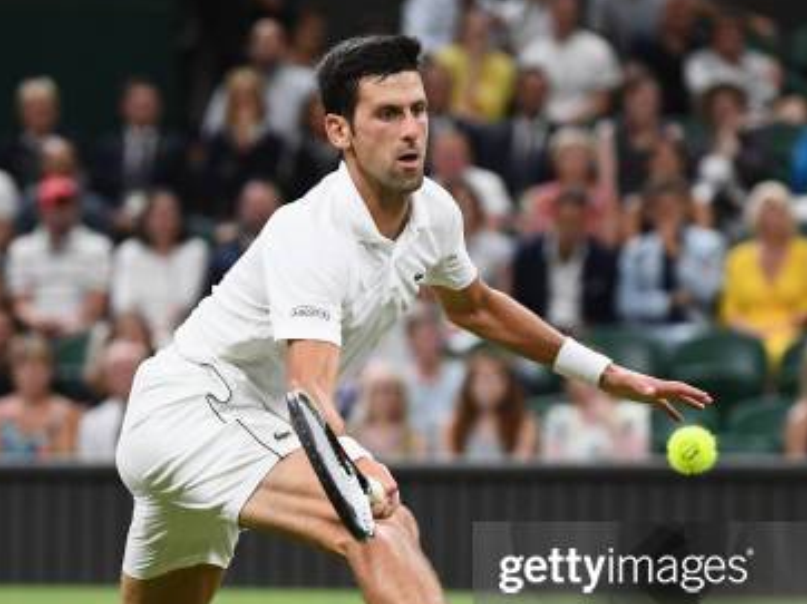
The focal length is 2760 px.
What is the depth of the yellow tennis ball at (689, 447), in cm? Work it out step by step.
Opposite edges: (665, 450), (718, 450)
Real size ≈ 17.5 cm
Size in the image = 718 − 665 = 53 px
Depth = focal length × real size / size in the image = 2760 × 17.5 / 53 = 911.3 cm
